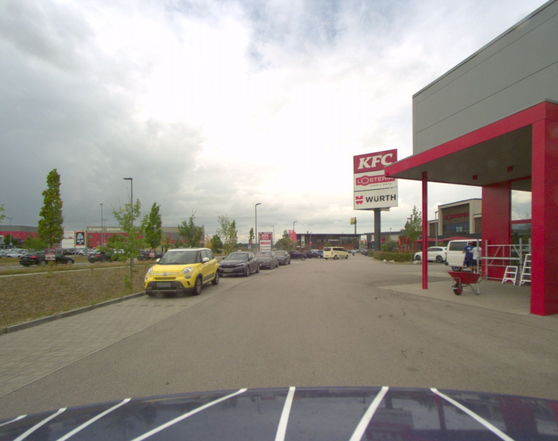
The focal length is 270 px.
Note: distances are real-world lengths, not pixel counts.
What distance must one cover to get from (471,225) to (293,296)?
45969 millimetres

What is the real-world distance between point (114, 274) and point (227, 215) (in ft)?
41.7

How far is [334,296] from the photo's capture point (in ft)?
29.3

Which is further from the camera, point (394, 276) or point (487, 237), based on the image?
point (394, 276)

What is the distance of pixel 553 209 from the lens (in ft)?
17.4

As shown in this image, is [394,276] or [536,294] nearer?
[536,294]

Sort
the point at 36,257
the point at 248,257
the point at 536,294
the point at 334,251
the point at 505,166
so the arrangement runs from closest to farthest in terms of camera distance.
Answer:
1. the point at 536,294
2. the point at 505,166
3. the point at 248,257
4. the point at 36,257
5. the point at 334,251

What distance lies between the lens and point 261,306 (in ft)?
25.6

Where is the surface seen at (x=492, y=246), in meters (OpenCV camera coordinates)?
(8.82, 1.05, 10.77)

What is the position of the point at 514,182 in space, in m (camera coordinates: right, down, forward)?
(9.01, -1.44, 10.22)

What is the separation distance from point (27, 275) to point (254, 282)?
14.3 meters

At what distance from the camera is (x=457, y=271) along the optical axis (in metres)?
16.0

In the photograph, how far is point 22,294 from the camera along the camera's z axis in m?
13.0

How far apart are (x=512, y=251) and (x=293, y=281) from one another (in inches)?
358

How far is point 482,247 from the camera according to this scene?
11142 mm

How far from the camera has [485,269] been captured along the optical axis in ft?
36.0

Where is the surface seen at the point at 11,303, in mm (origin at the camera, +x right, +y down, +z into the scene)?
(-11362, 3604, 12036)

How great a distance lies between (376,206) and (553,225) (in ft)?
156

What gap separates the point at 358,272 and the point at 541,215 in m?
13.8

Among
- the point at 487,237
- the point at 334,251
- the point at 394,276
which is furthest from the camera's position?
the point at 334,251

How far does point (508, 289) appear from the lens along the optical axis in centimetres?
919

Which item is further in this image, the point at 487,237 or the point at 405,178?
the point at 487,237

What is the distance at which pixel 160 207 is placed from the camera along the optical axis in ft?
105
